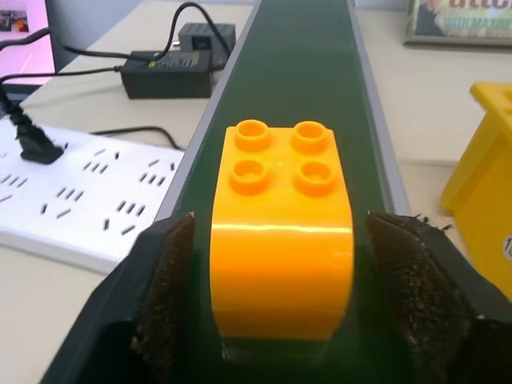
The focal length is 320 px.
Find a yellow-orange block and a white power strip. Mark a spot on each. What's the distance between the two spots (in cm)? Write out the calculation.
Yellow-orange block: at (282, 246), depth ≈ 7.3 cm
White power strip: at (78, 210), depth ≈ 18.2 cm
Gap in the image plane ≈ 10.9 cm
Depth gap = 18.2 - 7.3 = 10.9 cm
Straight-line distance = √(gap in the image plane² + depth gap²) = √(10.9² + 10.9²) = 15.4 cm
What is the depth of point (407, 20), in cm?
40.5
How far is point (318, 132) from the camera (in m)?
0.095
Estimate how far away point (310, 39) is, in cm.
24.4
